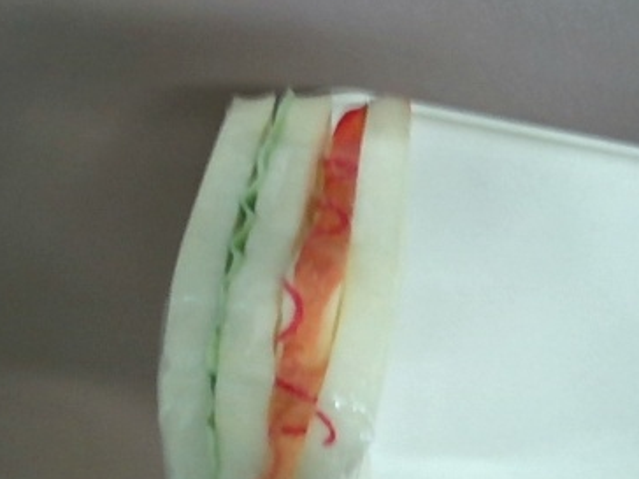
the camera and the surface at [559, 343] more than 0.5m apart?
no
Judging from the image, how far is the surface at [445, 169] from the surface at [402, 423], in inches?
~4.6in
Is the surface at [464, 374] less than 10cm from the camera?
no
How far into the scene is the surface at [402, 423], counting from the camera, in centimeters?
Looks like 30.1cm.
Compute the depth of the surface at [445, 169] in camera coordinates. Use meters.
The depth is 0.263m.
